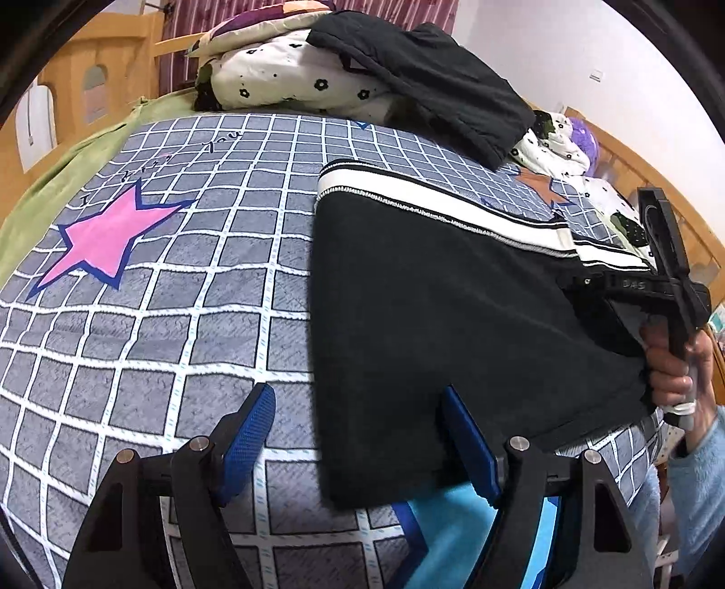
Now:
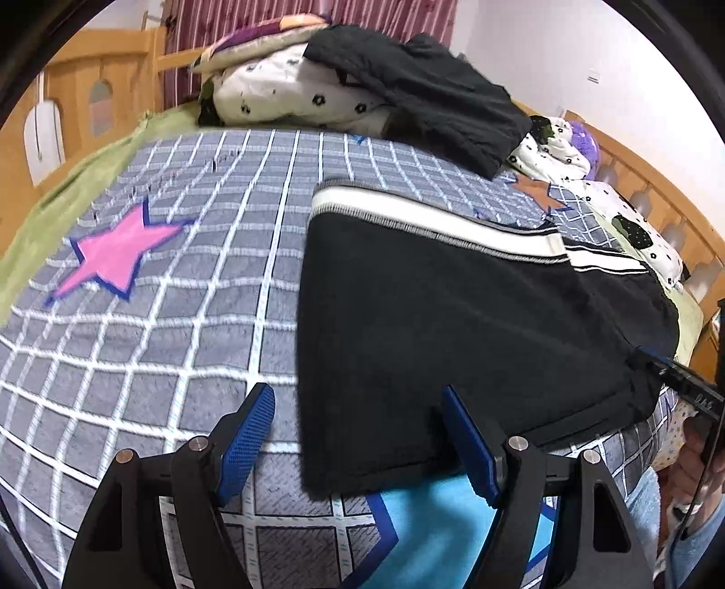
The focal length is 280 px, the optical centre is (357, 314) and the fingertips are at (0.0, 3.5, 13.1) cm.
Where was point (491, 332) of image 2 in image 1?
[505, 324]
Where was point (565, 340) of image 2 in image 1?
[575, 335]
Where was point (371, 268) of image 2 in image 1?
[389, 252]
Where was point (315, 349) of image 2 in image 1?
[329, 340]
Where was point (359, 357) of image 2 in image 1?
[375, 349]
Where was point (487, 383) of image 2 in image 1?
[499, 379]
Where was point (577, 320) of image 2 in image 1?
[585, 315]
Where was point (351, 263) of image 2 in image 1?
[367, 247]
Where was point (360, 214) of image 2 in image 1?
[372, 195]
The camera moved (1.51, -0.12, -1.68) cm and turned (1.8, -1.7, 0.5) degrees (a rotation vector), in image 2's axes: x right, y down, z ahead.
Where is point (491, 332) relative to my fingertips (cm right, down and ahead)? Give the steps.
Same point in image 1: (505, 324)
Lens distortion: too large to triangulate
Depth ≈ 16.8 cm
Right of the camera ≈ 8.7 cm
Down from the camera ≈ 1.1 cm
Offset = (right, down, depth) - fingertips = (8.7, 1.1, 16.8) - (0.0, 3.5, 13.1) = (8.7, -2.4, 3.7) cm
Between the fingers? no
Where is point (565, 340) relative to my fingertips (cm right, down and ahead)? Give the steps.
Same point in image 1: (575, 335)
Lens distortion: too large to triangulate
Depth ≈ 18.4 cm
Right of the camera ≈ 17.2 cm
Down from the camera ≈ 2.1 cm
Offset = (right, down, depth) - fingertips = (17.2, 2.1, 18.4) - (0.0, 3.5, 13.1) = (17.2, -1.4, 5.3) cm
Between the fingers? no
